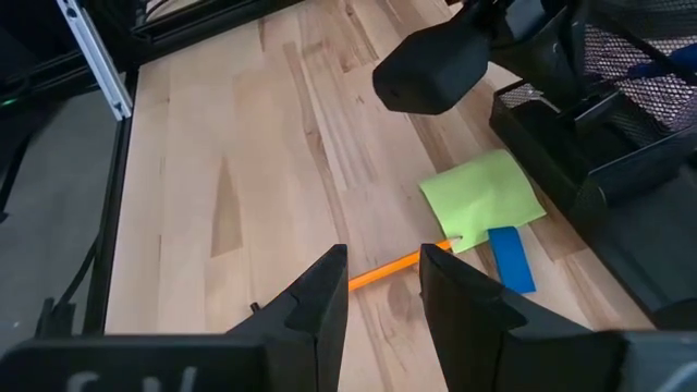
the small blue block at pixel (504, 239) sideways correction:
Right by 3.8 in
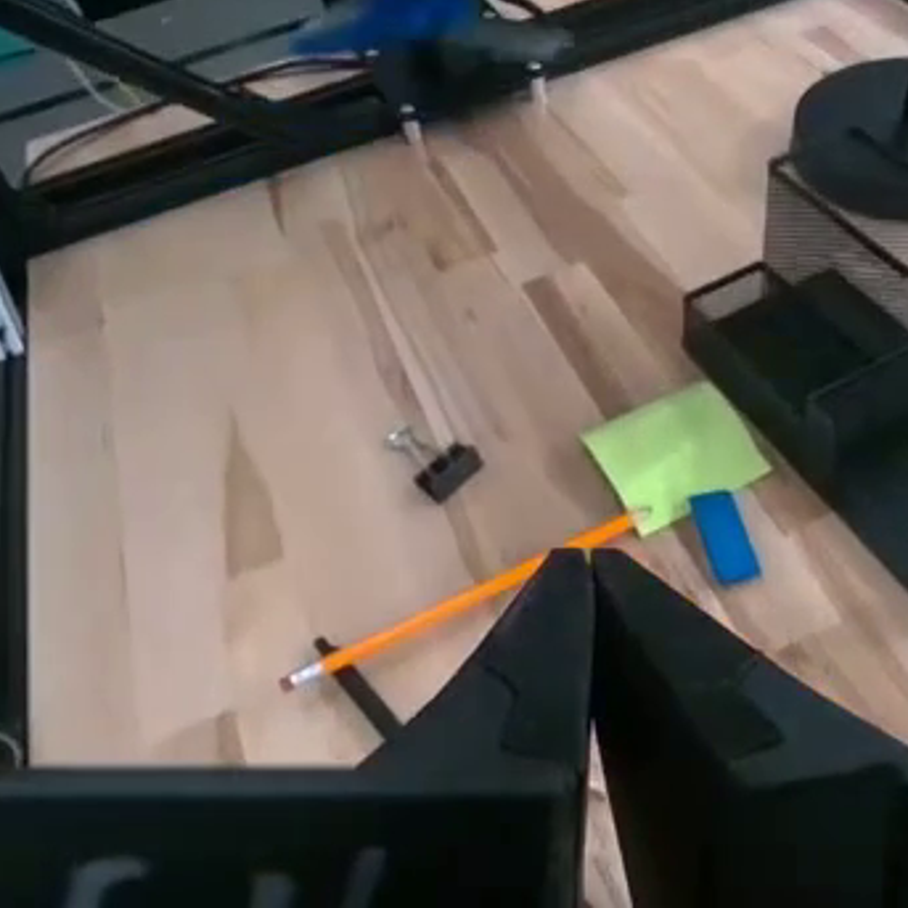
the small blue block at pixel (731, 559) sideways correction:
Right by 3.4 in
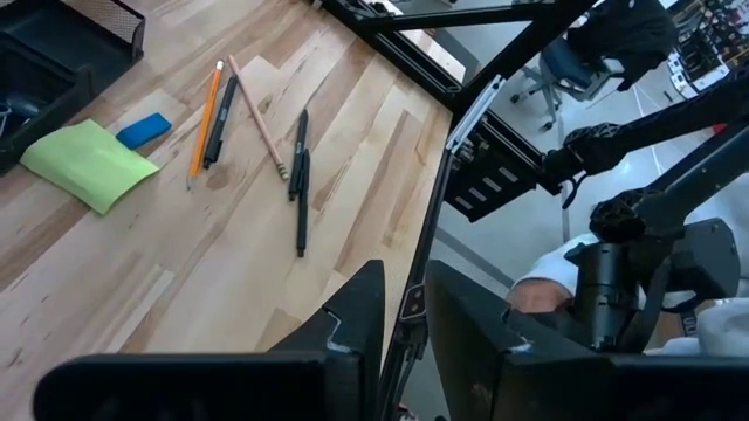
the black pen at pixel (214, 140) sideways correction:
Left by 7.4 in
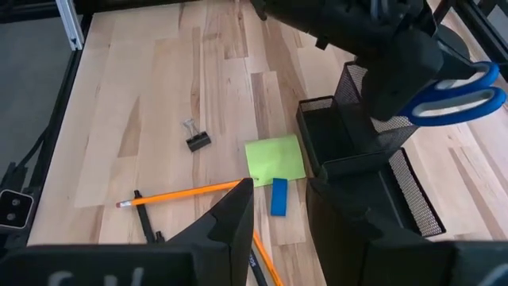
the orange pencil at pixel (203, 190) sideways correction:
Left by 3.3 in
